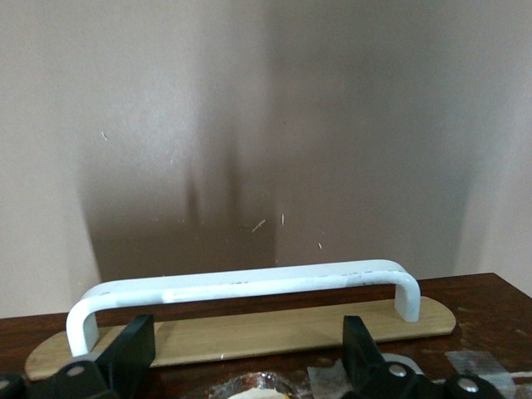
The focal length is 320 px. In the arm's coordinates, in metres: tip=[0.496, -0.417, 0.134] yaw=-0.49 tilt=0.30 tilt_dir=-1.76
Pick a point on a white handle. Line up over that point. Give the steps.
White handle: at (249, 284)
Where the gripper would land: (242, 215)
Offset right in the picture ≈ 0.002 m
Offset up in the picture ≈ 0.027 m (measured parallel to the ground, though from here the point appears below the landing spot)
Picture right, in the arm's axes = (cos(yaw), sin(yaw)) = (cos(-0.49), sin(-0.49)) = (0.882, -0.471)
Picture up, in the arm's axes = (-sin(yaw), cos(yaw)) = (0.471, 0.882)
Move = offset right * picture right + offset up * picture up = 0.002 * (0.882, -0.471) + 0.027 * (0.471, 0.882) = (0.014, 0.023) m
New position = tip + move = (0.496, -0.417) + (0.014, 0.023) = (0.510, -0.394) m
Distance to move = sqrt(0.014^2 + 0.023^2) = 0.027 m
Already lined up (within 0.02 m)? 0.027 >= 0.02, so no
